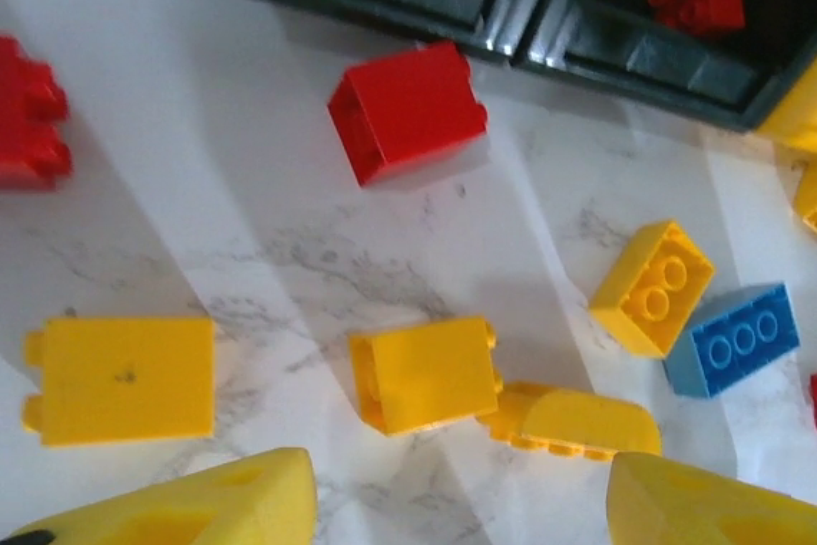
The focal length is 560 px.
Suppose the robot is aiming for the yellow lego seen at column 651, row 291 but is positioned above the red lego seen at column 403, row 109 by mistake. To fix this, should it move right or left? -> Right.
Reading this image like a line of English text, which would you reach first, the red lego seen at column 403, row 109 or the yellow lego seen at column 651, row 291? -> The red lego.
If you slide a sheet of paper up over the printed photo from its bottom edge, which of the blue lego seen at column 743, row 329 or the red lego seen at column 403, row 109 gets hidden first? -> The blue lego.
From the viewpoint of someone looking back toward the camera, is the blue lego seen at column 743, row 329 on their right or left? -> Left.
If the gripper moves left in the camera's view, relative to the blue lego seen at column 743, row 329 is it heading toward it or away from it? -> Away from it.
